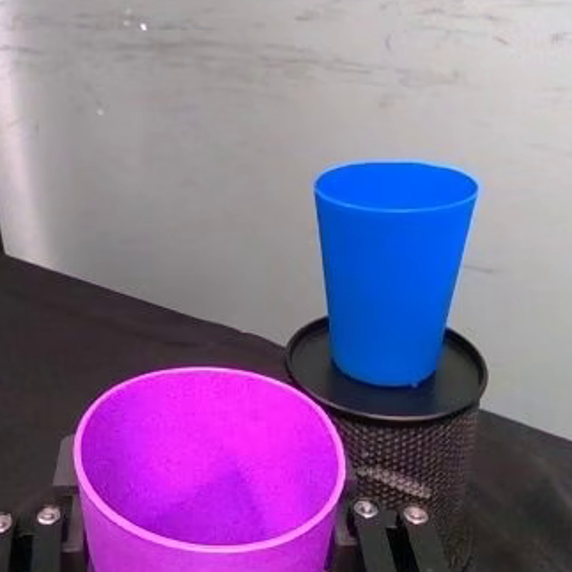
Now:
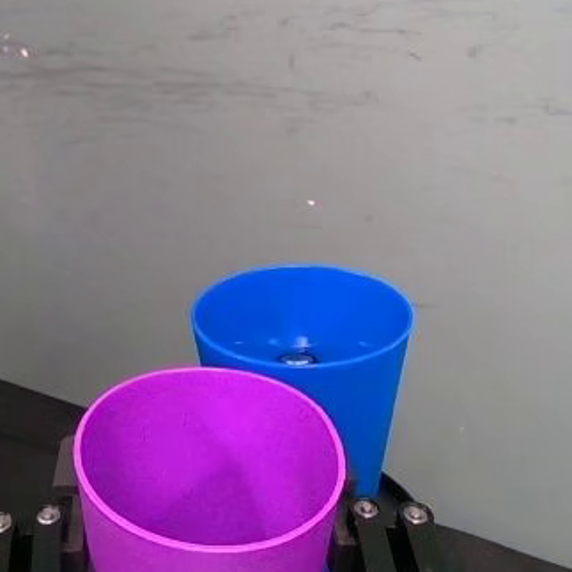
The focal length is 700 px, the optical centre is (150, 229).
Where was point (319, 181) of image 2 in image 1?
[404, 152]
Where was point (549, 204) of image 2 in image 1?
out of view
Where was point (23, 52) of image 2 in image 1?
[142, 26]
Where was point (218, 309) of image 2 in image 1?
[336, 182]
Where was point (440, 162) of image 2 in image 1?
[517, 137]
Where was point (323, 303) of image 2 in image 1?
[413, 187]
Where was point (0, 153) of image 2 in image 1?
[112, 117]
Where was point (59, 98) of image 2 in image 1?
[171, 68]
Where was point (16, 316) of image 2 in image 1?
[111, 268]
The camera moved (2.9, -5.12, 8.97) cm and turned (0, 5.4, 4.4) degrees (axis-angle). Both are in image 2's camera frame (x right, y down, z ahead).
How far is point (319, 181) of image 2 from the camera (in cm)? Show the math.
In image 1: (404, 152)
Lens distortion: small
Without the rotation = (404, 152) rotated by (0, -5.4, -4.4) degrees = (325, 138)
Shift in y = 138 - 181 = -43 px
Pixels from centre = 138 - 229 = -91 px
Depth = (focal length × move down - pixels from centre × move ahead) / shift = (700 × (-5.12) - (-91) × 8.97) / (-43) = (-3584 - (-816.27)) / (-43) = -2767.73 / (-43) = 64.4 cm
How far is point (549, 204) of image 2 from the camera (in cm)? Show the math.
In image 1: out of view, so can't triangulate
Depth by eye ≈ 53.7 cm
